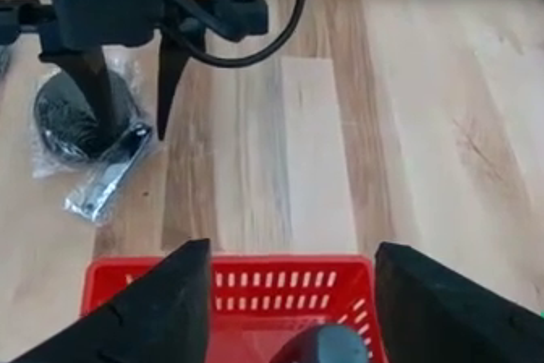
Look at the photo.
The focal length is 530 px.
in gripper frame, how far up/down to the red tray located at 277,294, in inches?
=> 4.6 in down
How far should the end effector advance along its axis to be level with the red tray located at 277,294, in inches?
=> Approximately 6.4 in
